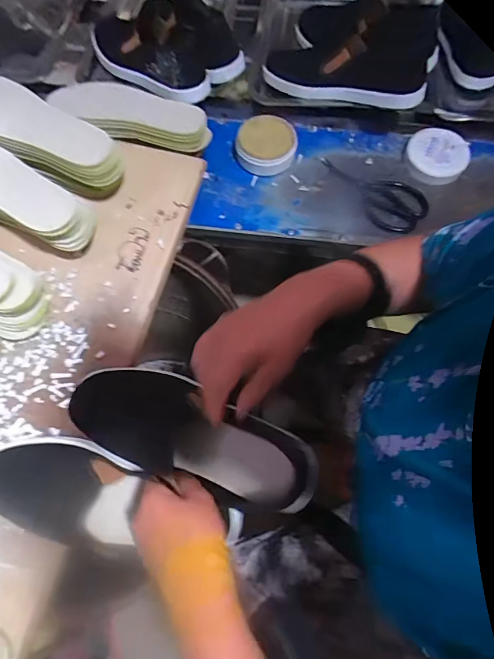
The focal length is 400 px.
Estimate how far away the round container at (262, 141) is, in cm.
68.6
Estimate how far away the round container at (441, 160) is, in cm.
67.5
